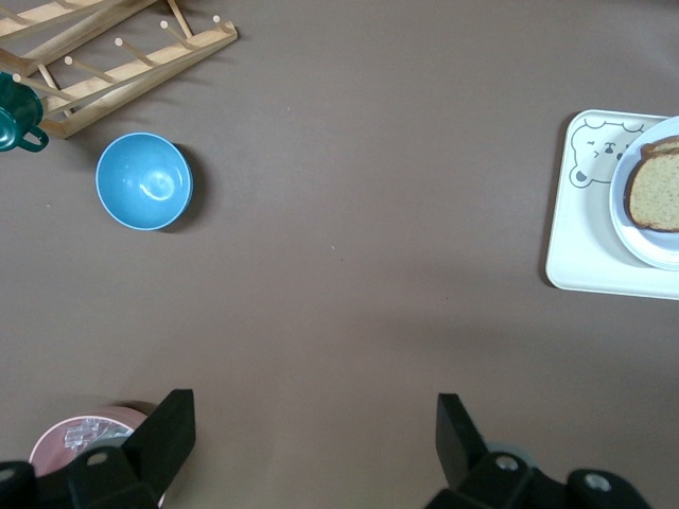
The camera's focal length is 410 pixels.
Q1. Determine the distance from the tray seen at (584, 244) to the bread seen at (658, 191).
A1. 11.5cm

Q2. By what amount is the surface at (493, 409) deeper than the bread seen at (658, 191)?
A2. 10.1cm

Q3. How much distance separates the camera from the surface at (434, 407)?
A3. 65.8cm

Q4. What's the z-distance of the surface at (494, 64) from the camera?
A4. 59.5cm

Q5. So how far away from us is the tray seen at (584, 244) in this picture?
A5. 62.3cm

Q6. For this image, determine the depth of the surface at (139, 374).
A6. 65.9cm

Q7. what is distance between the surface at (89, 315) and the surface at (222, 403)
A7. 25.3cm

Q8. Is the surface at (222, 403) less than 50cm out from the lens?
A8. nope

